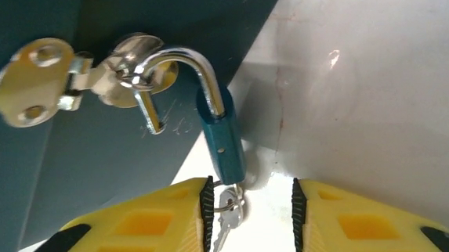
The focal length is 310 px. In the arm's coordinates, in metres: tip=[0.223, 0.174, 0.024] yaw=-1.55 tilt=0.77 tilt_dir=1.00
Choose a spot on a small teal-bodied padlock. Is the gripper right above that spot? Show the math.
Small teal-bodied padlock: at (223, 145)
Going straight down, the gripper lands at: (276, 180)
Offset right in the picture ≈ -0.011 m
Offset up in the picture ≈ 0.014 m
Picture right, in the arm's axes = (cos(yaw), sin(yaw)) = (cos(-1.55), sin(-1.55)) = (0.021, -1.000)
Picture up, in the arm's axes = (-sin(yaw), cos(yaw)) = (1.000, 0.021)
Move = offset right × picture right + offset up × picture up = -0.011 × (0.021, -1.000) + 0.014 × (1.000, 0.021) = (0.014, 0.011) m
Goal = tip + move = (0.223, 0.174) + (0.014, 0.011) = (0.237, 0.185) m
Length of the move = √(0.014² + 0.011²) = 0.018 m
Lined up (within 0.02 m)? 0.018 < 0.02, so yes
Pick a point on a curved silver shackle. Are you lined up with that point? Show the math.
Curved silver shackle: at (184, 55)
Going straight down, the gripper lands at: (276, 180)
Offset right in the picture ≈ -0.004 m
Offset up in the picture ≈ 0.042 m
Picture right, in the arm's axes = (cos(yaw), sin(yaw)) = (cos(-1.55), sin(-1.55)) = (0.021, -1.000)
Picture up, in the arm's axes = (-sin(yaw), cos(yaw)) = (1.000, 0.021)
Move = offset right × picture right + offset up × picture up = -0.004 × (0.021, -1.000) + 0.042 × (1.000, 0.021) = (0.042, 0.005) m
Goal = tip + move = (0.223, 0.174) + (0.042, 0.005) = (0.265, 0.179) m
Length of the move = √(0.042² + 0.005²) = 0.042 m
Lined up (within 0.02 m)? 0.042 ≥ 0.02, so no
